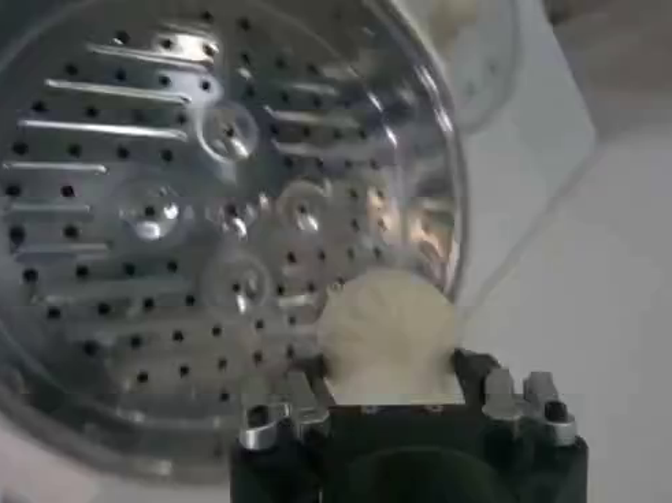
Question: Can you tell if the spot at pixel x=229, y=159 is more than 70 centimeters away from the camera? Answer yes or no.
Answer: No

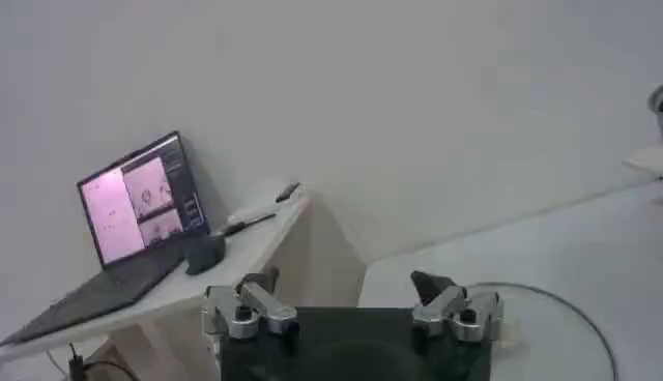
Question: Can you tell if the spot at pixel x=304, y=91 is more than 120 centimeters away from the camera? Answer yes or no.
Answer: No

